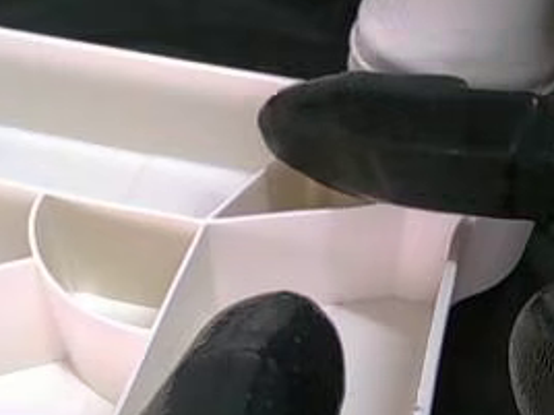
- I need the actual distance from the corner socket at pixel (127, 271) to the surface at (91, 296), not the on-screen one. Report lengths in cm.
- Roughly 1.2 cm in a straight line.
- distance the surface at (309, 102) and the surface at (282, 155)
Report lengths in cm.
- They're about 1.8 cm apart.
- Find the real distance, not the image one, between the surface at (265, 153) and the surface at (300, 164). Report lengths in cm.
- Straight line: 3.5 cm.
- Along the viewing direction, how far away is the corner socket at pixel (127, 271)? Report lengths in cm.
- Close to 19.1 cm.
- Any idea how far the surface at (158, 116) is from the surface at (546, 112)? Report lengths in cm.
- They're about 10.7 cm apart.
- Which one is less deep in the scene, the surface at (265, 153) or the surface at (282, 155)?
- Looks like the surface at (282, 155).
